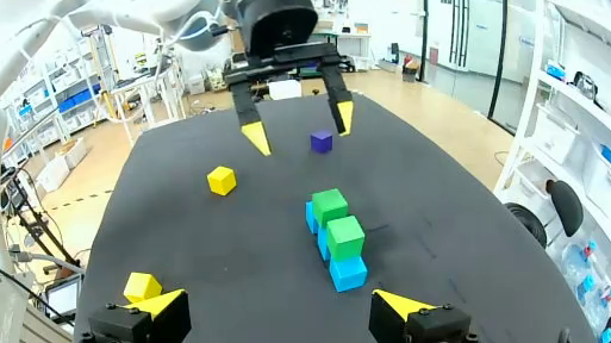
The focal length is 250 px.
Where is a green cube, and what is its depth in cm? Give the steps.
Location: (345, 232)
Opposite edges: (340, 218), (350, 257)
Span in pixels = √((350 − 340)² + (257 − 218)²) = 40 px
Real span ≈ 4.0 cm
Depth = focal length × real span ÷ span in pixels = 250 × 4.0 ÷ 40 = 25.0 cm
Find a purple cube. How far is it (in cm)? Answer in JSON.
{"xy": [322, 142], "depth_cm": 44.0}
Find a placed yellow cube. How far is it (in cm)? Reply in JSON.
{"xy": [142, 286], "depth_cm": 22.6}
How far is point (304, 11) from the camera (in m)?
0.174
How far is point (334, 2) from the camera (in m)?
3.216
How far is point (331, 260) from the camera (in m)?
0.255
